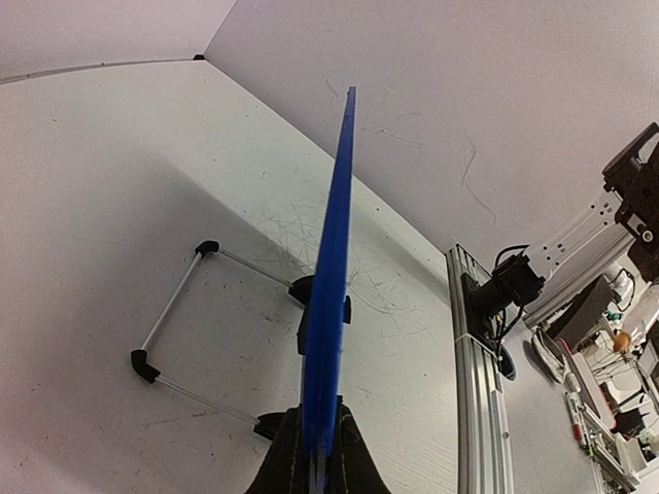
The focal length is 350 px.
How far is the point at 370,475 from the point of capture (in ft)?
0.200

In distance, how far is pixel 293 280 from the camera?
384 mm

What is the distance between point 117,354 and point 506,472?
1.531 ft

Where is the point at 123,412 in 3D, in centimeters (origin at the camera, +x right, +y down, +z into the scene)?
(-12.7, 11.0, 18.3)

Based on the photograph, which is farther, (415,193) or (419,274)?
(415,193)

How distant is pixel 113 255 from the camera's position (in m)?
0.256

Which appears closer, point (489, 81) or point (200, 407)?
point (200, 407)

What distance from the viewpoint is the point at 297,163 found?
0.597 m

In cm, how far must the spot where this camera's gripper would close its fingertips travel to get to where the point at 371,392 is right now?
26.7

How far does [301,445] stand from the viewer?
0.071m

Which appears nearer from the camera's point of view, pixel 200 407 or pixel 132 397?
pixel 132 397

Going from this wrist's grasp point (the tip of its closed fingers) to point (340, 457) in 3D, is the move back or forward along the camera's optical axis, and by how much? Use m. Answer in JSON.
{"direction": "back", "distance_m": 0.026}

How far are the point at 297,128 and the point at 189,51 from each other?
0.301 m

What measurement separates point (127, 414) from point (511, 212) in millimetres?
783

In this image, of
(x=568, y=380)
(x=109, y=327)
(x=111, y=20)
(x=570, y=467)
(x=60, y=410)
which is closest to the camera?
(x=60, y=410)

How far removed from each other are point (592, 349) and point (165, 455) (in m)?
3.715

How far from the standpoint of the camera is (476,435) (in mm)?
365

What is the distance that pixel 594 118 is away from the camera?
0.565 m

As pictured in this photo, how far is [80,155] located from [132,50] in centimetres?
33.7

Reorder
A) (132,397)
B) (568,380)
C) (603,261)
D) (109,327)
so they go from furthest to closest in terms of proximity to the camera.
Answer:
1. (568,380)
2. (603,261)
3. (109,327)
4. (132,397)

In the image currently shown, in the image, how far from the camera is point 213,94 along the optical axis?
0.590 metres

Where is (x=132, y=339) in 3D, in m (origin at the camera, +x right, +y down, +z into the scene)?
(-0.137, 0.071, 0.223)

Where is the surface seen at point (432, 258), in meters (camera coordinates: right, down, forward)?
(0.230, 0.037, 0.693)

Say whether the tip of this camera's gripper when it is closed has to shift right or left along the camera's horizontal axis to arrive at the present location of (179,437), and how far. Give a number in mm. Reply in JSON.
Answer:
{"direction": "left", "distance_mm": 94}

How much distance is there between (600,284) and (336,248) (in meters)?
1.496

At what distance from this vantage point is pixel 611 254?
655mm

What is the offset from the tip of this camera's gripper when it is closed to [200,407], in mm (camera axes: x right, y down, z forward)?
(-86, 67, 128)
